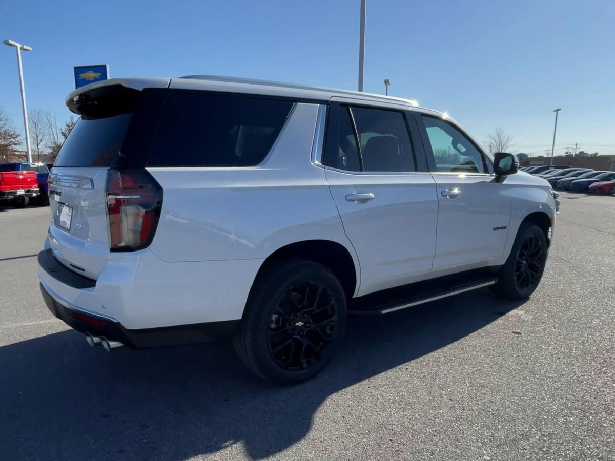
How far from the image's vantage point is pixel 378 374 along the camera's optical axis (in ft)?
10.8

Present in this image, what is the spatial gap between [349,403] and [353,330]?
1293mm

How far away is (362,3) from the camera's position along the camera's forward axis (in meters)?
11.9

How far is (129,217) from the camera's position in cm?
238

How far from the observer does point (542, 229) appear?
5.13 meters

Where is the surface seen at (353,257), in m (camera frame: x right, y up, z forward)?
(0.33, -0.20, 3.22)

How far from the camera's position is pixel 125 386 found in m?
3.07

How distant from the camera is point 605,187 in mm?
26574

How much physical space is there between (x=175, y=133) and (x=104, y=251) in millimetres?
776

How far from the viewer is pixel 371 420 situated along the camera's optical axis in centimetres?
272

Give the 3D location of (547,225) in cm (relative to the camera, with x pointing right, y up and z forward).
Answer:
(268, 5, 513)

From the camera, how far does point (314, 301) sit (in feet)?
10.1

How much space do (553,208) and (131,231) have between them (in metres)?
4.60

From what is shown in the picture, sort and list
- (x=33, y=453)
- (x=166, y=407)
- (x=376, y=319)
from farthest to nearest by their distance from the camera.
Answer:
(x=376, y=319), (x=166, y=407), (x=33, y=453)

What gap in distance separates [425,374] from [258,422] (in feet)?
4.32

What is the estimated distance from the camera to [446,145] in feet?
13.7

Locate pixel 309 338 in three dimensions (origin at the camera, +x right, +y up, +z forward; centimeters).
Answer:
(1, -76, 313)

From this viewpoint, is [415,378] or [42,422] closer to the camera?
[42,422]

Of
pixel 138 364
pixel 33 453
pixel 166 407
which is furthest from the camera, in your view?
pixel 138 364

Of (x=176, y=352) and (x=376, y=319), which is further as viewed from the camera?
(x=376, y=319)

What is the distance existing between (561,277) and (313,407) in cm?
461

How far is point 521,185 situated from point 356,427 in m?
3.22

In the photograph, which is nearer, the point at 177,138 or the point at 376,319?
the point at 177,138
